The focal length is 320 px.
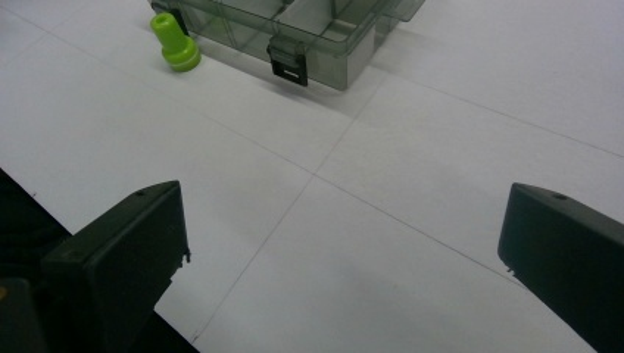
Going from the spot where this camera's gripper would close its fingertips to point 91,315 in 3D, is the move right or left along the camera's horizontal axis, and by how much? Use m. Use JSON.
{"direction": "left", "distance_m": 0.047}

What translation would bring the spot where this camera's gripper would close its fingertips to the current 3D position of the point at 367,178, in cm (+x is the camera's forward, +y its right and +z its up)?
(7.3, 2.3, 0.5)

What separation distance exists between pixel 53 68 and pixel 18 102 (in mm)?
40

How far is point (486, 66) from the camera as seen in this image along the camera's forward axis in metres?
0.213

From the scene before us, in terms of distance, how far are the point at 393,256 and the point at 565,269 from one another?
96 millimetres

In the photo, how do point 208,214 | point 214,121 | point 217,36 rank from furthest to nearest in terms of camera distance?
point 217,36 > point 214,121 > point 208,214

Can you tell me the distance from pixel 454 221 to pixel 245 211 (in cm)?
11.5

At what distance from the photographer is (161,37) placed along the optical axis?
0.225 m

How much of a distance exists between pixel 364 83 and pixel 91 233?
191 mm

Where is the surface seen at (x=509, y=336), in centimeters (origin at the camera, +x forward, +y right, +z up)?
(14.1, 8.8, -7.1)

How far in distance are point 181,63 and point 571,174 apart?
0.263m

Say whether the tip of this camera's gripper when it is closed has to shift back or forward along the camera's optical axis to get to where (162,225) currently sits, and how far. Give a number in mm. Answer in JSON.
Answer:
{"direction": "back", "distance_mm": 36}

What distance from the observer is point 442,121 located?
0.197 meters

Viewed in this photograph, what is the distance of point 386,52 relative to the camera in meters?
0.230

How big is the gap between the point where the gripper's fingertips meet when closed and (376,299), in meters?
0.072

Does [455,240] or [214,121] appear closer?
[455,240]

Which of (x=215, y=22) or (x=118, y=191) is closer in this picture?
(x=118, y=191)

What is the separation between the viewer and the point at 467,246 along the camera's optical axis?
16.1 cm

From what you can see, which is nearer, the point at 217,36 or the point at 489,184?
the point at 489,184

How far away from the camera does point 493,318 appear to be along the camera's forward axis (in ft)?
0.475

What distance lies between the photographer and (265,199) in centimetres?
18.8

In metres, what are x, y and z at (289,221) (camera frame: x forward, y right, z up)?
(0.180, -0.012, -0.025)

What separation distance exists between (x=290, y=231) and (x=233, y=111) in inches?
3.91

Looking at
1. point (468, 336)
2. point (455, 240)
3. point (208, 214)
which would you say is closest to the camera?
point (468, 336)

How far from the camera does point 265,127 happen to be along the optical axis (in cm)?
21.3

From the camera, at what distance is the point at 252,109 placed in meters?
0.222

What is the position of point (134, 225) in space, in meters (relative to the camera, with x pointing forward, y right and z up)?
(0.066, -0.037, -0.010)
